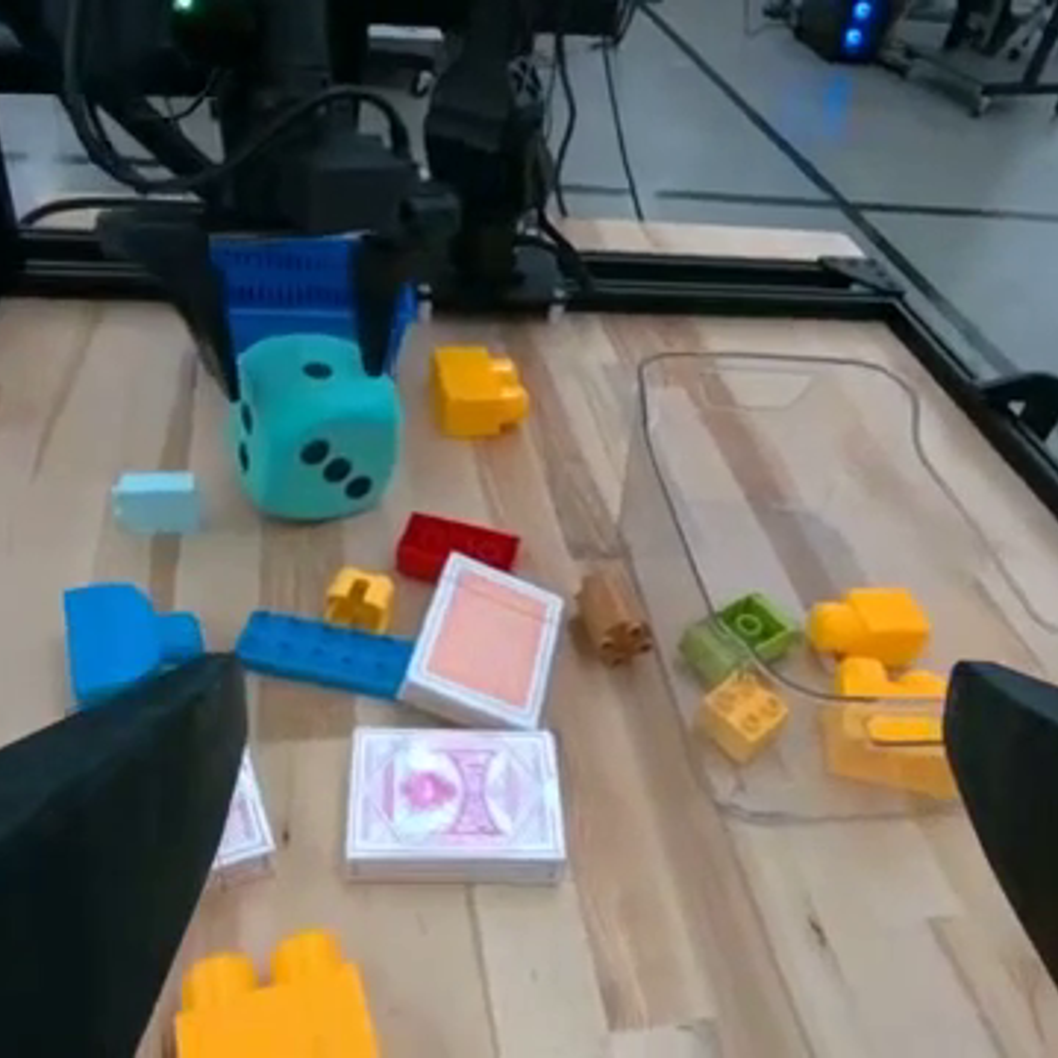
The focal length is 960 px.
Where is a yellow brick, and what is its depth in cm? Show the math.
Position in the image: (742, 709)
Endpoints: (714, 687), (768, 741)
Span in the image = √((768 - 714)² + (741 - 687)²) = 76 px
Real span ≈ 3.4 cm
Depth = focal length × real span / span in the image = 960 × 3.4 / 76 = 42.9 cm
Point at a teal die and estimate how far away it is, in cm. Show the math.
Position in the image: (312, 412)
Endpoints: (315, 336), (315, 518)
Span in the image = 518 - 336 = 182 px
Real span ≈ 10.5 cm
Depth = focal length × real span / span in the image = 960 × 10.5 / 182 = 55.4 cm
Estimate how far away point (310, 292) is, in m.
0.714
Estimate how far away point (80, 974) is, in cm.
7.5
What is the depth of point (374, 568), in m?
0.538
